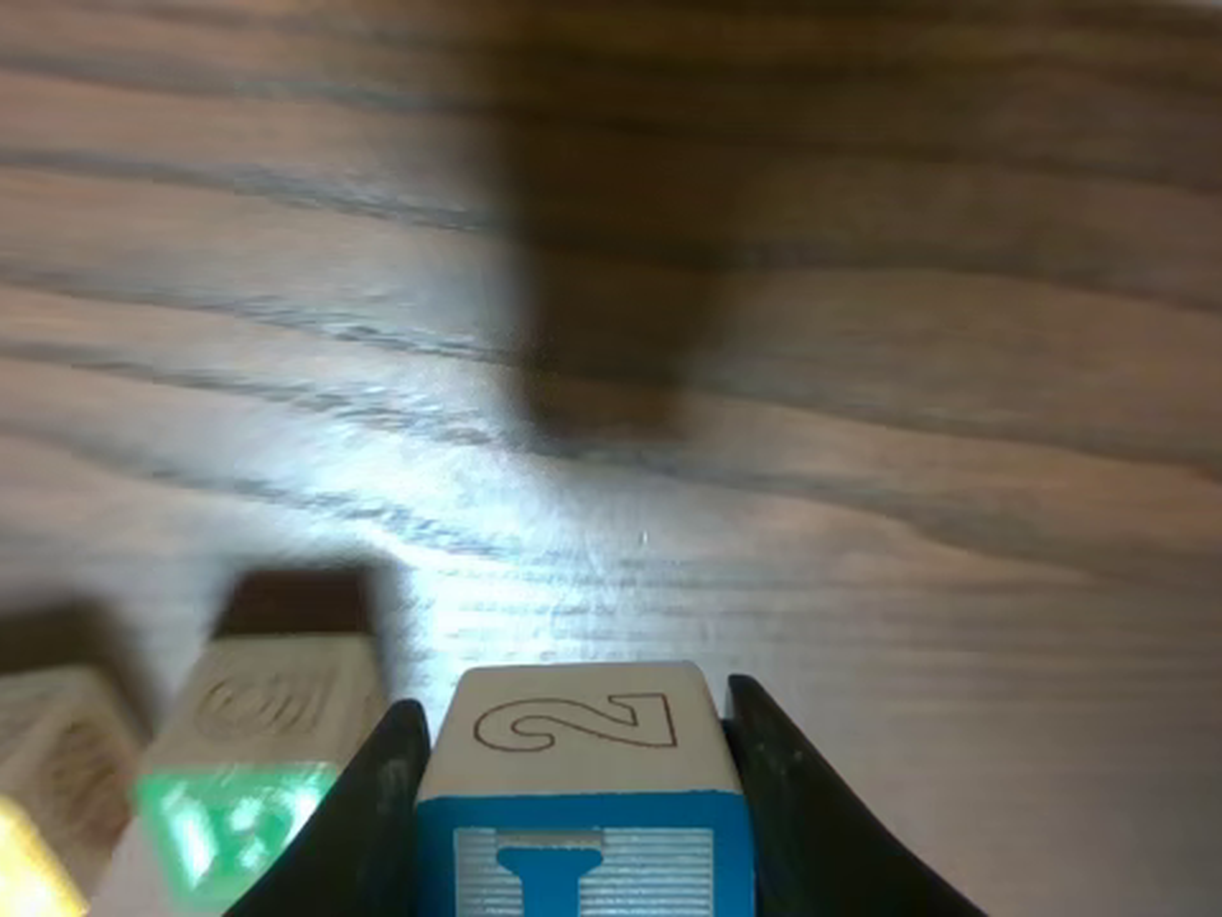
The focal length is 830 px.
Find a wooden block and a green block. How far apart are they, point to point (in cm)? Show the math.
Wooden block: pixel (579, 793), depth ≈ 7.0 cm
Green block: pixel (222, 816), depth ≈ 12.1 cm
Difference across the image ≈ 5.6 cm
Depth difference = 12.1 − 7.0 = 5.1 cm
Total distance = √(difference across the image² + depth difference²) = √(5.6² + 5.1²) = 7.6 cm
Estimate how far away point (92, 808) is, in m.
0.139
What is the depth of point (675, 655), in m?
0.148
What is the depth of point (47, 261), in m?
0.116
